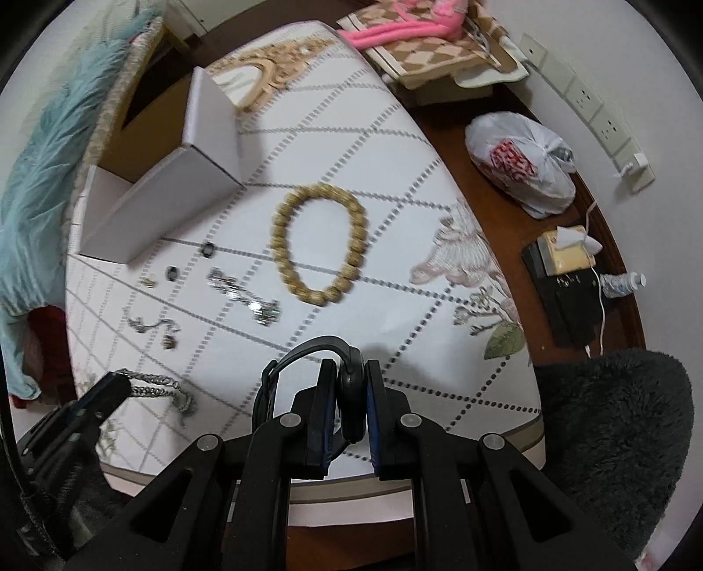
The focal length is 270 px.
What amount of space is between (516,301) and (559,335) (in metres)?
0.144

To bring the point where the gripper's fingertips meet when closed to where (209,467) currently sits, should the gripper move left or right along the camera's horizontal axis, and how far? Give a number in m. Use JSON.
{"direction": "left", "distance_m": 0.037}

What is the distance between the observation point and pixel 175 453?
190mm

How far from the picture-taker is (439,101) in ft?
1.738

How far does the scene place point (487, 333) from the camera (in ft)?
0.489

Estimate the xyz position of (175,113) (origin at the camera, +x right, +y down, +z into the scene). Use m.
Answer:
(-0.179, -0.192, 0.188)

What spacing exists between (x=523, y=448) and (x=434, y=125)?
76.9 cm

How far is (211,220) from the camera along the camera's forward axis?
0.662 feet

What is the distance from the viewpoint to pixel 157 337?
0.205 metres

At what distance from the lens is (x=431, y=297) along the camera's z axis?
15.9cm

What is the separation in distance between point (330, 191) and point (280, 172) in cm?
5.0

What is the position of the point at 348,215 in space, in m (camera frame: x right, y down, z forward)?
(-0.001, -0.056, 0.175)

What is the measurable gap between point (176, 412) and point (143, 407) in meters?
0.059

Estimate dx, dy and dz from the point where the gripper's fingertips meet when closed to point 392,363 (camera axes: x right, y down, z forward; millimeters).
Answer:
(25, 2, 31)

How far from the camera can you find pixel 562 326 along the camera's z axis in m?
0.487

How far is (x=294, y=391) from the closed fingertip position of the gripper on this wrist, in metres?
0.062

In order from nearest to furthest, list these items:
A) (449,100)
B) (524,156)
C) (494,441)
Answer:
(494,441), (524,156), (449,100)

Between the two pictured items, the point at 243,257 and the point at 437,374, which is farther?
the point at 243,257

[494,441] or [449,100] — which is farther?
[449,100]

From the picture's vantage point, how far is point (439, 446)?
64 millimetres

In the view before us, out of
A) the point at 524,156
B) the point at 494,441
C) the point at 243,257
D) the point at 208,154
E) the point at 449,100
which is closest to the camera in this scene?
the point at 494,441

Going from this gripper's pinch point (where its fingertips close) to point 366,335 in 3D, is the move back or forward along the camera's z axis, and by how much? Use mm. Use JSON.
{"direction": "forward", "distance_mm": 36}

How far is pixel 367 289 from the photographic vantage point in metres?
0.168

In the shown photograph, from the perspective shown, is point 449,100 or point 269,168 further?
point 449,100

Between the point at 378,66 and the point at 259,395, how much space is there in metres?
0.712

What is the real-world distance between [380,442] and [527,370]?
126 mm

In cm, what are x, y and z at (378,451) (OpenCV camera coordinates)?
(0.8, 4.3, 6.8)
